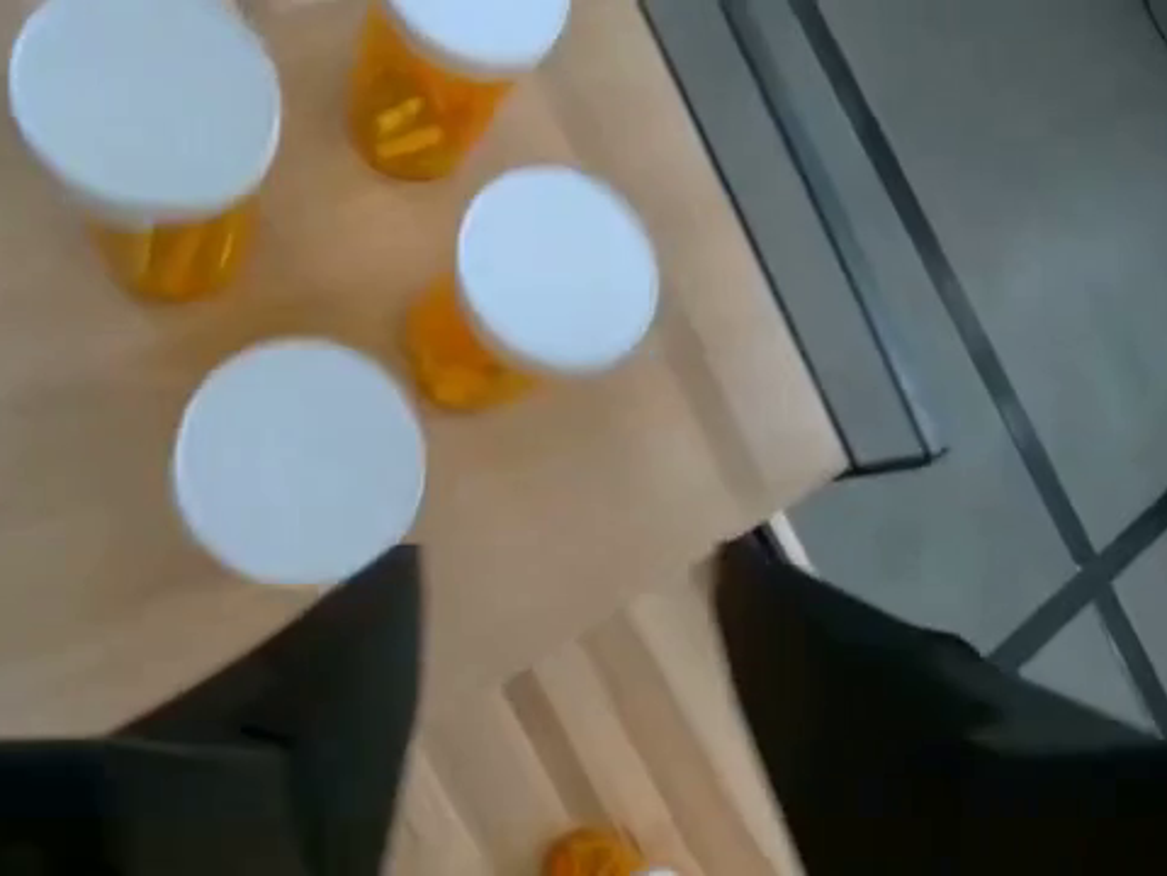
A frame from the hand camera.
Quick check: width of the white cap at (302, 436)?
(A) 0.023 m
(B) 0.044 m
(C) 0.085 m
Answer: (B) 0.044 m
What depth does the camera see the white cap at (302, 436) at?
(A) 0.312 m
(B) 0.144 m
Answer: (B) 0.144 m
